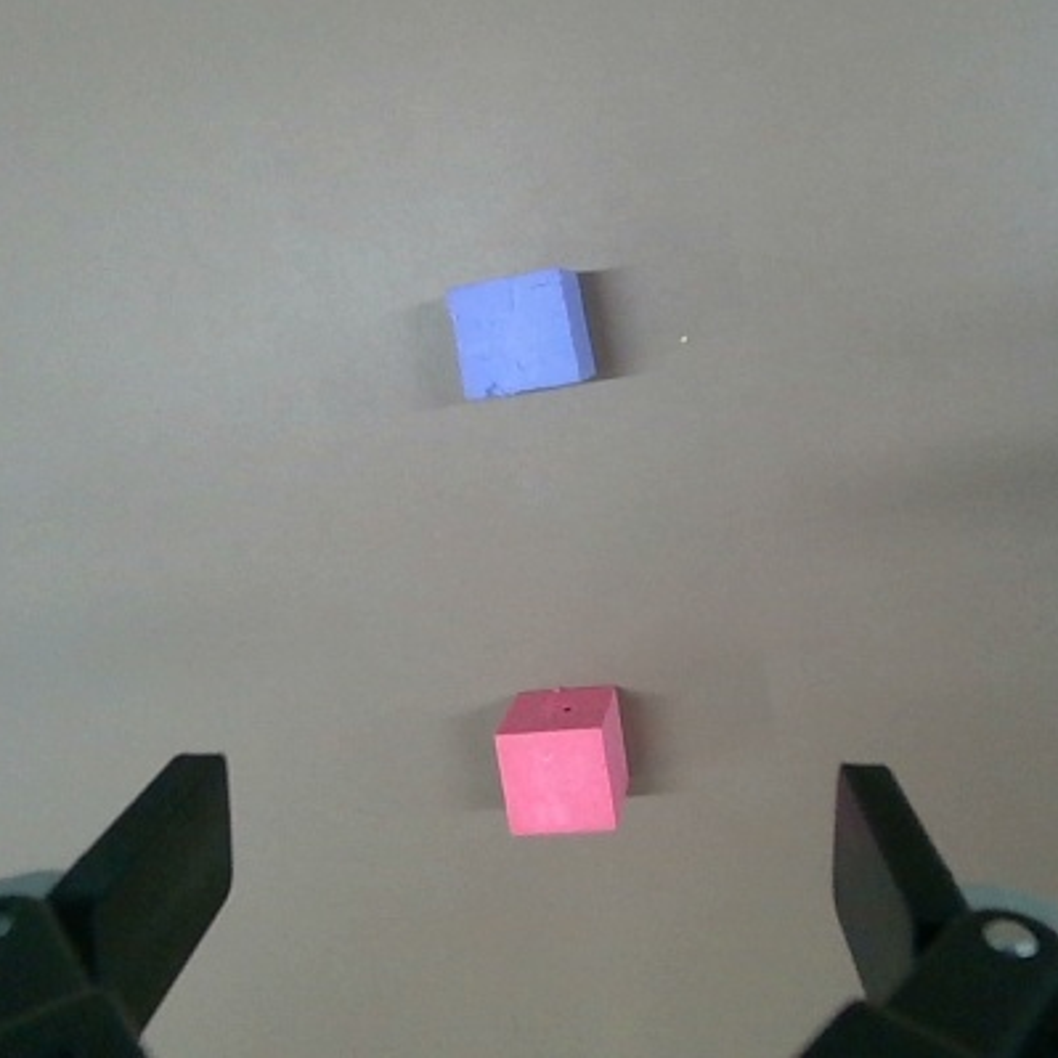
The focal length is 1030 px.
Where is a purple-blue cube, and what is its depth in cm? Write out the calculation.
Position in the image: (523, 340)
Opposite edges: (456, 346), (586, 322)
Apparent size = √((586 − 456)² + (346 − 322)²) = 132 px
Physical size ≈ 6.9 cm
Distance = focal length × physical size ÷ apparent size = 1030 × 6.9 ÷ 132 = 53.8 cm
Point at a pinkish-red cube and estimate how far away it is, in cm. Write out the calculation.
Position in the image: (558, 738)
Opposite edges: (556, 689), (567, 832)
Apparent size = √((567 − 556)² + (832 − 689)²) = 143 px
Physical size ≈ 7.9 cm
Distance = focal length × physical size ÷ apparent size = 1030 × 7.9 ÷ 143 = 56.9 cm
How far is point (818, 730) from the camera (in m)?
0.593
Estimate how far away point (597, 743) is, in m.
0.551
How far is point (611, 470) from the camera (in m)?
0.589
